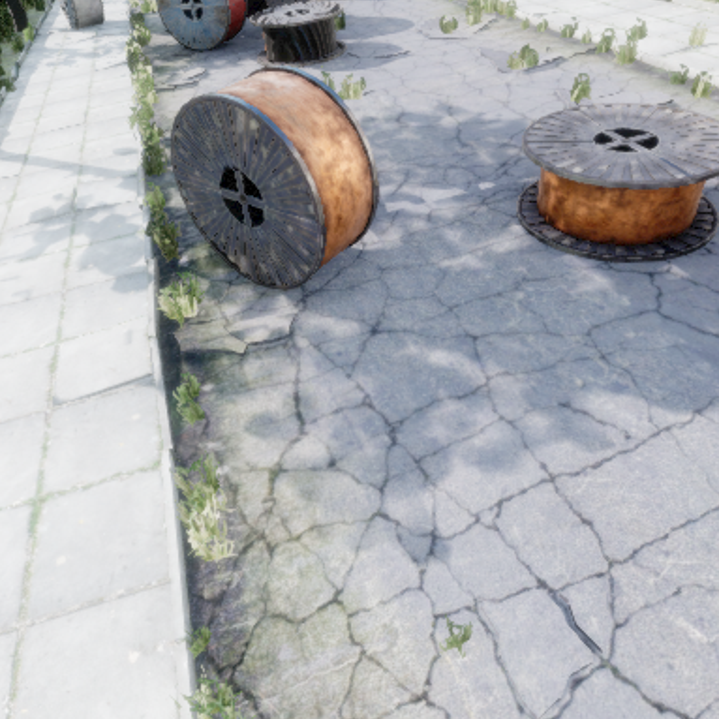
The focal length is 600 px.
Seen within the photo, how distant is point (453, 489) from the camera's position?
14.7 feet

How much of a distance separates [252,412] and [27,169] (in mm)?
7423

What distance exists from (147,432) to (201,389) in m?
0.61

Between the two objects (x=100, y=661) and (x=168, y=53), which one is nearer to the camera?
(x=100, y=661)

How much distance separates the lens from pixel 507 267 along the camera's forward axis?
21.1 feet

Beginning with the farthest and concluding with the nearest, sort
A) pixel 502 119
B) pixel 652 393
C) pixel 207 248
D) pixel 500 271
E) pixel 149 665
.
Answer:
pixel 502 119
pixel 207 248
pixel 500 271
pixel 652 393
pixel 149 665

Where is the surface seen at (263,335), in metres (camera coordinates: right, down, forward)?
(-0.95, -0.25, 5.76)

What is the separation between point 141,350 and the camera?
5.72 m

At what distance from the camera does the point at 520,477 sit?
4.52 meters

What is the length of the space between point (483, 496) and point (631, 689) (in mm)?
1336

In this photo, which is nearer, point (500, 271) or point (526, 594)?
point (526, 594)

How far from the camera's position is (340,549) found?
4.18 metres

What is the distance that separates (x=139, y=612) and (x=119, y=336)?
9.55ft

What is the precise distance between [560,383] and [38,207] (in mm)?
7553

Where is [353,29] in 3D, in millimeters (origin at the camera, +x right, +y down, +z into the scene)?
(-166, -8329, 14421)

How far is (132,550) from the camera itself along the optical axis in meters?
4.25

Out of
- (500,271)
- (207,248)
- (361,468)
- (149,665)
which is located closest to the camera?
(149,665)

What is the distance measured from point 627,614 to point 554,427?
142 cm

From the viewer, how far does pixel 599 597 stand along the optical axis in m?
3.84

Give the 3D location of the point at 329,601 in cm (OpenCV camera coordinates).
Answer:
(-21, 150, 393)

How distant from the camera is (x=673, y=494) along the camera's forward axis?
14.3ft

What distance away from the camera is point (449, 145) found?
879 cm

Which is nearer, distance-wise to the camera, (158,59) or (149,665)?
(149,665)
